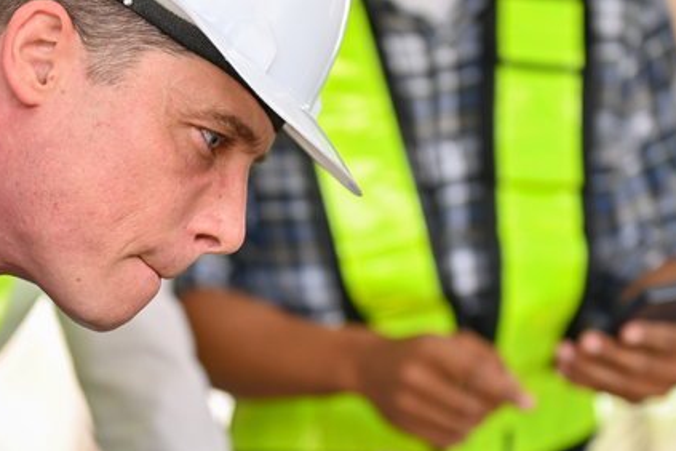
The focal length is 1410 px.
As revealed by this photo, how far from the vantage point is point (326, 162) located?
140 centimetres

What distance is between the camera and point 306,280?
2639mm

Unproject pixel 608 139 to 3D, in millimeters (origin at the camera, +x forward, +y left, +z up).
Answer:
(2782, -531, 168)

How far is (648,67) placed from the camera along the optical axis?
2.86 meters

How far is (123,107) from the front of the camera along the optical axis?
1.24 meters

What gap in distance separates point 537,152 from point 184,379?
896 mm

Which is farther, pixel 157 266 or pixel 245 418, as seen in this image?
pixel 245 418

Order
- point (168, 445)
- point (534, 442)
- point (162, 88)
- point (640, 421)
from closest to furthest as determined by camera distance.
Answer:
1. point (162, 88)
2. point (168, 445)
3. point (534, 442)
4. point (640, 421)

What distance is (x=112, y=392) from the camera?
2.16 meters

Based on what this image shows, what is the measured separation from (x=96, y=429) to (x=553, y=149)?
3.43 ft

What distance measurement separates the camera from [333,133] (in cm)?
268

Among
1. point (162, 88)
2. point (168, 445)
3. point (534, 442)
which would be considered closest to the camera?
point (162, 88)

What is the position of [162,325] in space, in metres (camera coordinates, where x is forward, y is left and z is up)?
(2.18, 0.27, -0.15)

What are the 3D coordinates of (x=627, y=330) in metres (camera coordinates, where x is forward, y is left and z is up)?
(2.36, -0.49, -0.18)

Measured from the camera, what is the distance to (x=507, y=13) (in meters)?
2.77

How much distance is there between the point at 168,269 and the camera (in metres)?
1.32

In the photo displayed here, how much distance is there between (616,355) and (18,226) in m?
1.33

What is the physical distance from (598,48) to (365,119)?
51 cm

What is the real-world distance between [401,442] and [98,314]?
133 centimetres

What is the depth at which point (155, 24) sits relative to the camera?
49.0 inches

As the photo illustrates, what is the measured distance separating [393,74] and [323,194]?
293 mm

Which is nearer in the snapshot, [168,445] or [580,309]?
[168,445]
